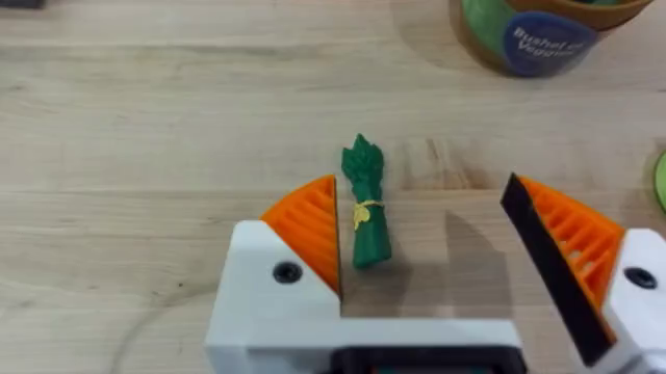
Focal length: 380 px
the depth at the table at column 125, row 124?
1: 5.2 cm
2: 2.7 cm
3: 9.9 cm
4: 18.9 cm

4

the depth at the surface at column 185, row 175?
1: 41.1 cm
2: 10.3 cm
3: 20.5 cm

3

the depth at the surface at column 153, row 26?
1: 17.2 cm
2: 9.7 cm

1

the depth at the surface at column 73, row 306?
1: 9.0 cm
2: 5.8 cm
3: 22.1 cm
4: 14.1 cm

3

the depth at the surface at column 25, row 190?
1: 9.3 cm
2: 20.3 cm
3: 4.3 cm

2

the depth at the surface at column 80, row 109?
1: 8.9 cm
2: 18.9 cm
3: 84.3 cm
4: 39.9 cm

2

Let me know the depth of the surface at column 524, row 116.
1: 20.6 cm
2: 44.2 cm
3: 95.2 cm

1

